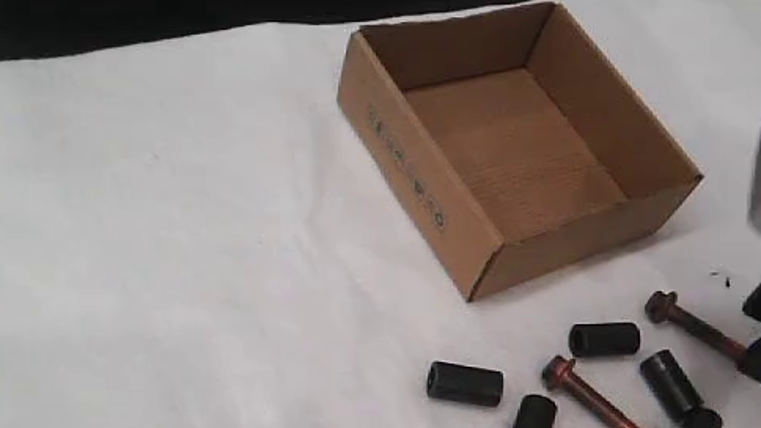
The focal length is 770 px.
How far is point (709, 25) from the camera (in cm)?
62.6
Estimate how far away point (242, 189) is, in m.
0.40
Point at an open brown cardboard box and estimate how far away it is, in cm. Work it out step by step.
Position in the image: (425, 199)
Endpoints: (440, 21), (595, 256)
Apparent size = √((595 - 440)² + (256 - 21)²) = 282 px
True size ≈ 16.2 cm
Depth = focal length × true size / apparent size = 770 × 16.2 / 282 = 44.2 cm
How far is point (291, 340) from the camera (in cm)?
36.2
